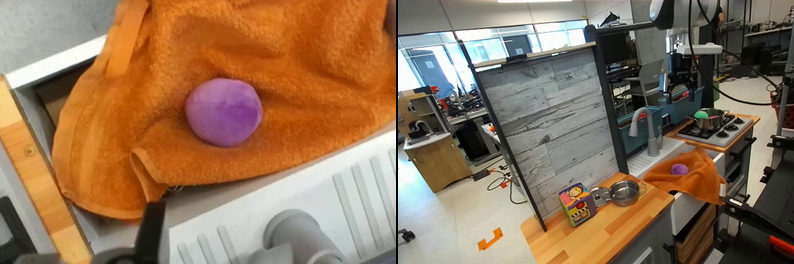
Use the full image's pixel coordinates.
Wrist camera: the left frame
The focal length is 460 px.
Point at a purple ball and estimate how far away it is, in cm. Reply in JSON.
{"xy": [225, 111], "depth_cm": 39.0}
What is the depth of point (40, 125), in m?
0.39
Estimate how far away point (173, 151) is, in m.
0.40
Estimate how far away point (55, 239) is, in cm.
36.4
